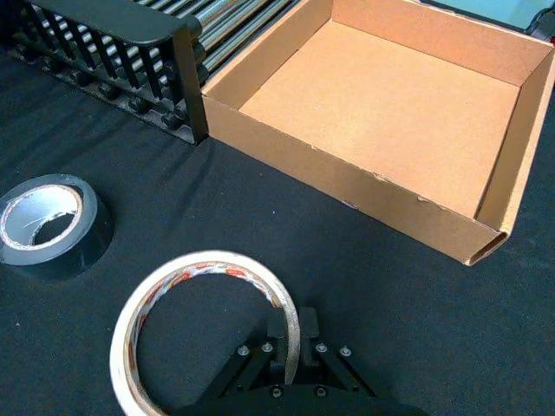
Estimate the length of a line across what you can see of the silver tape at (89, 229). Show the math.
Physical span ~ 6.2 cm
Edges: (56, 174), (56, 278)
Span in the image = 278 - 174 = 104 px
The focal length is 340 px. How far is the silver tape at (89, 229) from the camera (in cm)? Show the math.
Distance = focal length * physical span / span in the image = 340 * 6.2 / 104 = 20.3 cm
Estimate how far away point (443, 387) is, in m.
0.17
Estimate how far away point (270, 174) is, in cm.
23.9
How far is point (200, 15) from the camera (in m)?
0.20
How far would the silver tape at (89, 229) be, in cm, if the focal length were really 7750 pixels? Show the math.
Distance = focal length * physical span / span in the image = 7750 * 6.2 / 104 = 462.0 cm
